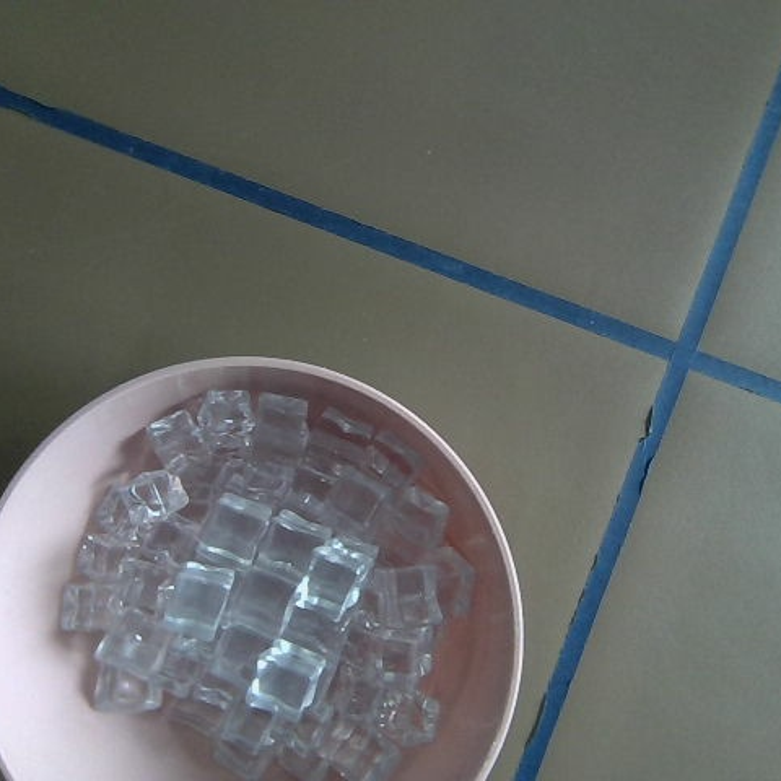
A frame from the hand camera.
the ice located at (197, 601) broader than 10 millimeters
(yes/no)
yes
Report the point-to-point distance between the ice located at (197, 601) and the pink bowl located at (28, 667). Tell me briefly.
Looks like 69 millimeters.
